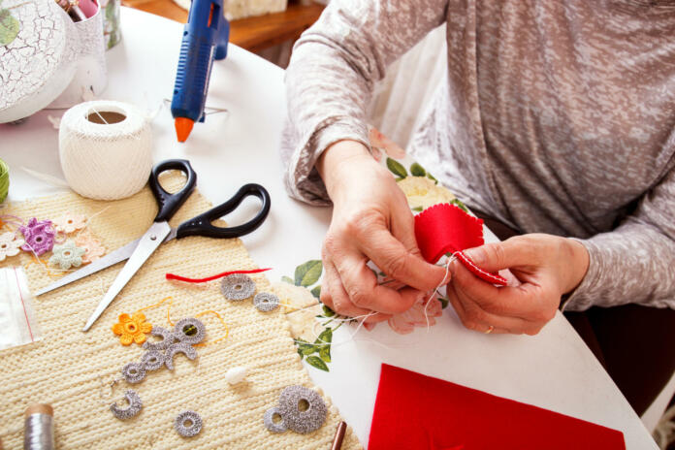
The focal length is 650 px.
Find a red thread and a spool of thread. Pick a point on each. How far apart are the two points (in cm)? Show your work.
Red thread: pixel (212, 277), depth ~ 49.9 cm
Spool of thread: pixel (106, 149), depth ~ 49.3 cm
Gap across the image ~ 12.6 cm
Depth gap = 49.9 - 49.3 = 0.6 cm
Distance = sqrt(gap across the image**2 + depth gap**2) = sqrt(12.6**2 + 0.6**2) = 12.6 cm
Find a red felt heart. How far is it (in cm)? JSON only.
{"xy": [451, 237], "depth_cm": 50.4}
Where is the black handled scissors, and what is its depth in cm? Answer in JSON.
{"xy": [167, 231], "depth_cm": 51.4}
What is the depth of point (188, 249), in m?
0.516
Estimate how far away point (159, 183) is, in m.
0.549
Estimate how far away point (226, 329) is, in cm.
47.4
